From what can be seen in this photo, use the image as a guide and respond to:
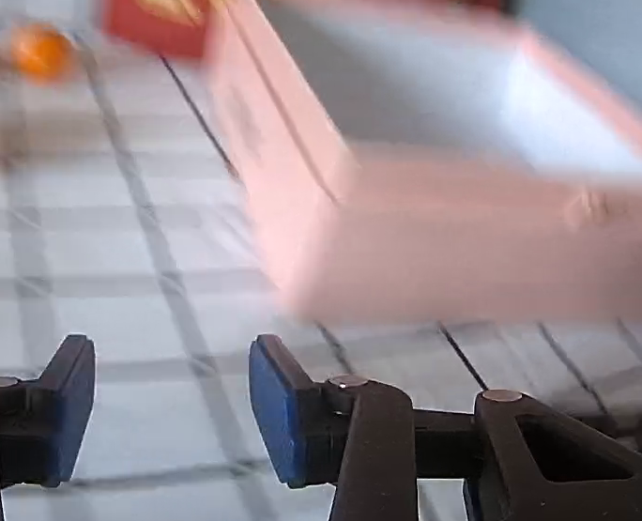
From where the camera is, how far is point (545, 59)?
0.40 meters

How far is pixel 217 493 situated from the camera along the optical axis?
0.18 meters

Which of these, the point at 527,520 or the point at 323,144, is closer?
the point at 527,520

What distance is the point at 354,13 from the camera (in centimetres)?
37.7

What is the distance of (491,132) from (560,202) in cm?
22.2

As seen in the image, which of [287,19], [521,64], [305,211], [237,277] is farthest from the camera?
[521,64]

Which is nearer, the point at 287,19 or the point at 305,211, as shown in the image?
the point at 305,211

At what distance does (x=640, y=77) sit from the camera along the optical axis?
38.1cm

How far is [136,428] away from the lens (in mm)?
190

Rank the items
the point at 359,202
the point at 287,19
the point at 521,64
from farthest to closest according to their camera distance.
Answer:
the point at 521,64, the point at 287,19, the point at 359,202

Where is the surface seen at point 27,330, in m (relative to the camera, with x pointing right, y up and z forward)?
(-0.090, -0.023, 0.205)

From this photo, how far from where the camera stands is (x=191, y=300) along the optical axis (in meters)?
0.24

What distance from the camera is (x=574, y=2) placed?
16.52 inches

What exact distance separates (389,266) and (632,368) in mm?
138

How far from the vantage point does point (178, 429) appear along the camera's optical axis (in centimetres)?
19.5

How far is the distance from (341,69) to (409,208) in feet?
0.65

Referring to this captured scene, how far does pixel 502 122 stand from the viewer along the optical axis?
445 millimetres

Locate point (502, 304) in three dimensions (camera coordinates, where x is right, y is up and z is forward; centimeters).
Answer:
(6.9, -1.7, 25.9)

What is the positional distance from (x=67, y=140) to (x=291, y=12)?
14.3cm

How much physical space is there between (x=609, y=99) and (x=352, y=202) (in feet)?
0.72

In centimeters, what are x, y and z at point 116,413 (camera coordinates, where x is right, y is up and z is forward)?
(-5.7, -4.5, 19.2)

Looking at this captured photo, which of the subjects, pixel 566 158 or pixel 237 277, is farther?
pixel 566 158

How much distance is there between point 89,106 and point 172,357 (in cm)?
18.0
